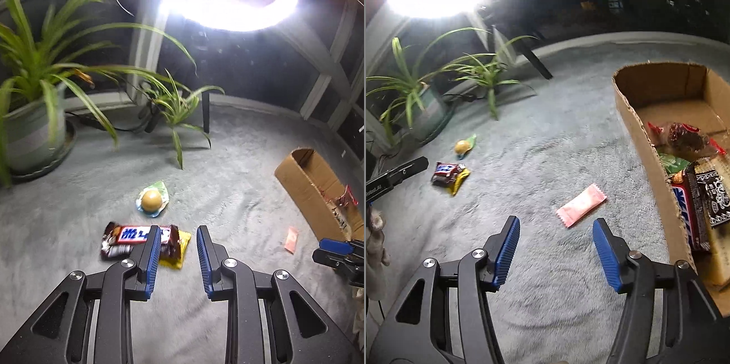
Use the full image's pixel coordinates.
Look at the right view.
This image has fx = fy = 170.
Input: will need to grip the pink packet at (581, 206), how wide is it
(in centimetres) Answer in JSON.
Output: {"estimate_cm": 2.0}
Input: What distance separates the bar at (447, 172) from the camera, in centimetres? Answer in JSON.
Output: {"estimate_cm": 23.6}
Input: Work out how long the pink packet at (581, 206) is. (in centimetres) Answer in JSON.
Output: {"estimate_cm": 5.1}
